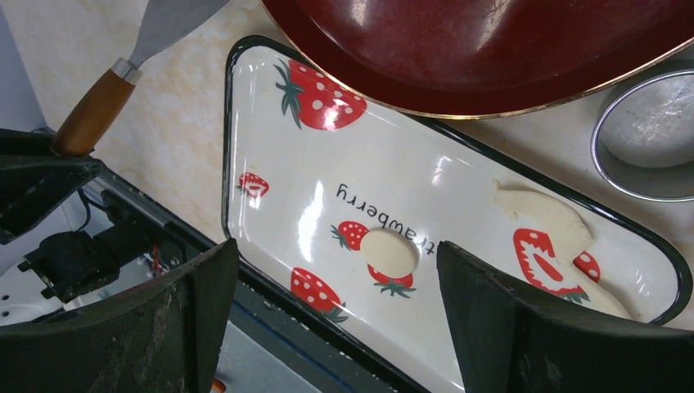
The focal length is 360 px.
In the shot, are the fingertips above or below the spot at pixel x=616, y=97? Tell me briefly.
The fingertips appear below the spot at pixel x=616, y=97 in the shot.
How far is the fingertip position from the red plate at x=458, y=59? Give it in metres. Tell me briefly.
Close to 0.142 metres.
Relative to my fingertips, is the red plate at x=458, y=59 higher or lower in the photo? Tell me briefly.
In the photo, the red plate at x=458, y=59 appears higher than the fingertips.
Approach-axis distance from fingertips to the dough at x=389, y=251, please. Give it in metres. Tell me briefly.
Close to 0.085 metres.
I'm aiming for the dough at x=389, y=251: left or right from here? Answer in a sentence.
I'd say right.
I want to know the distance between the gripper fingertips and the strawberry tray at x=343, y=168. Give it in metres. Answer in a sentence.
That's about 0.157 metres.
